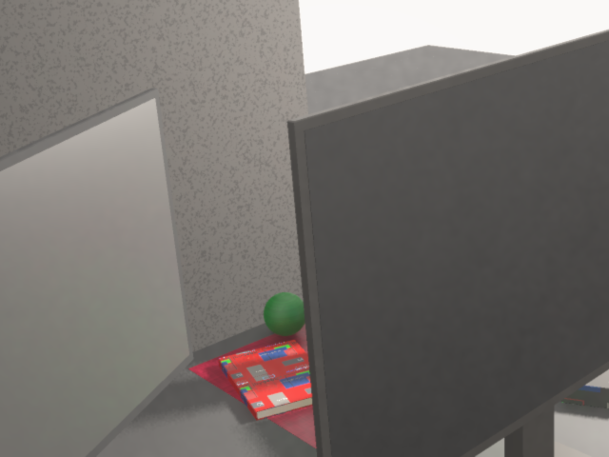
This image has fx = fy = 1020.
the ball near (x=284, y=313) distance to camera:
1.53 m
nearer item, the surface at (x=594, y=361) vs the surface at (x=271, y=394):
The surface at (x=594, y=361)
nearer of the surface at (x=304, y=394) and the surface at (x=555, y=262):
The surface at (x=555, y=262)
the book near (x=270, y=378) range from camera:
1.42 m
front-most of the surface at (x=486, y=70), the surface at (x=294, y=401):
The surface at (x=486, y=70)
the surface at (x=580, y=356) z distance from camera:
1.09 m
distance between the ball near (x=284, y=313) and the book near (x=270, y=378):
0.14 m
